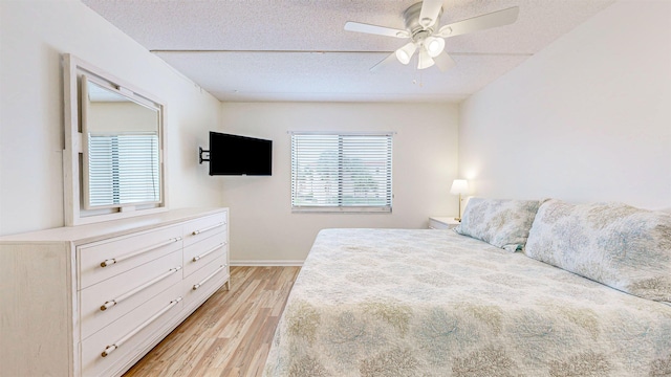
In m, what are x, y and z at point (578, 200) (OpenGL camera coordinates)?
(1.78, -0.09, -1.95)

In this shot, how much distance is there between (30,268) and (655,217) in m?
2.89

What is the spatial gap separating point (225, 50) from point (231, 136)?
45.6 inches

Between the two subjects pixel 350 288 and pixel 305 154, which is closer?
pixel 350 288

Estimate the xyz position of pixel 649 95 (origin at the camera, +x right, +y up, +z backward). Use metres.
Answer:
(1.78, 0.53, -1.50)

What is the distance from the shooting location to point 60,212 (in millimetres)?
1594

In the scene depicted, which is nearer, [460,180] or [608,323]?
[608,323]

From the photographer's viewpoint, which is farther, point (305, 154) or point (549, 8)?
point (305, 154)

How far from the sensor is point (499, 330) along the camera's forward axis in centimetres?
103

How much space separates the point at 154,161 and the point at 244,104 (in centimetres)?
169

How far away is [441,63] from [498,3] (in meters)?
0.46

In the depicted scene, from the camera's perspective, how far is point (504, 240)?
1993mm

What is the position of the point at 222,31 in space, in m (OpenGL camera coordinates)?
(-0.87, 1.22, -2.06)

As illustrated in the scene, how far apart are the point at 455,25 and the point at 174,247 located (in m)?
2.43

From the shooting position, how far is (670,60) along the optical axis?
1398 mm

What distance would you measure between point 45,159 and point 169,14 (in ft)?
3.99

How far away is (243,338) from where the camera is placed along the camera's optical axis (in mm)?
2016

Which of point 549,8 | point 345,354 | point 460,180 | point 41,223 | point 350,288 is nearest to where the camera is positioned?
point 345,354

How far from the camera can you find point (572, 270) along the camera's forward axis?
1.44 meters

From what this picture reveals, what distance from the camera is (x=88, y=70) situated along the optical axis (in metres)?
1.74

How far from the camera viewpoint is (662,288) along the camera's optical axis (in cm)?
112

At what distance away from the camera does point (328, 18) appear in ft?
6.23

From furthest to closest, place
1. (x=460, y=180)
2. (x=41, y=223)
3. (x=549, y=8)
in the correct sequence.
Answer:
(x=460, y=180)
(x=549, y=8)
(x=41, y=223)
